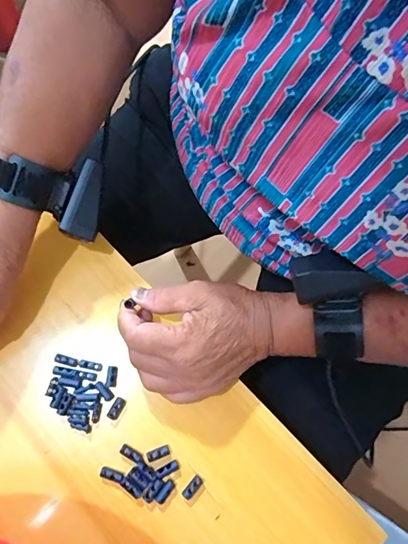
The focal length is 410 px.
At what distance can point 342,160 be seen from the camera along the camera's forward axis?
236mm

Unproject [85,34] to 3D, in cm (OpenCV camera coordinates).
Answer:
(-8.6, -17.1, 29.4)

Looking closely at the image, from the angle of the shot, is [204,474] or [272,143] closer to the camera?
[272,143]

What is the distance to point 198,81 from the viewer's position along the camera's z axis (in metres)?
0.256

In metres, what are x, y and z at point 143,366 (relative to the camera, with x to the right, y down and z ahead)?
(-0.048, 0.076, 0.326)

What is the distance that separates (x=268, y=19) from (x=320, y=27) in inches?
1.18

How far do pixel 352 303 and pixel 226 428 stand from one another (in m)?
0.147

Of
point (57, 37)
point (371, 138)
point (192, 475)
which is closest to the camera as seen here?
point (371, 138)

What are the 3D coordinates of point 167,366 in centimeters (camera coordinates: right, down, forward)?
(-2.8, 7.3, 31.4)

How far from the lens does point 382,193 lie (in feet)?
0.758

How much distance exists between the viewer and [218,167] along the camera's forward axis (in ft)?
1.096

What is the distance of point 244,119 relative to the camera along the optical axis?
252mm

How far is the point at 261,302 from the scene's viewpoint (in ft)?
1.071

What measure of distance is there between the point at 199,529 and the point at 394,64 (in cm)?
34.6

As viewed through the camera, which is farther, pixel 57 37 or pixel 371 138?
pixel 57 37

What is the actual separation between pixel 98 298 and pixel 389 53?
291 millimetres

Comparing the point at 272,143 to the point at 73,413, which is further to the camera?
the point at 73,413

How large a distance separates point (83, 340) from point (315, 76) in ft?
0.905

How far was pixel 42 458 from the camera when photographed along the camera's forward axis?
0.339 m

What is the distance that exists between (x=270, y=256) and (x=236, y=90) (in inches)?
6.26

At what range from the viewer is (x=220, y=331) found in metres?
0.311

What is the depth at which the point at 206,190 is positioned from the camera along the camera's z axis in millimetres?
373

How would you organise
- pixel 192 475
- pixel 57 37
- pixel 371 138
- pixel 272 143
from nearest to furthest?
pixel 371 138 < pixel 272 143 < pixel 57 37 < pixel 192 475
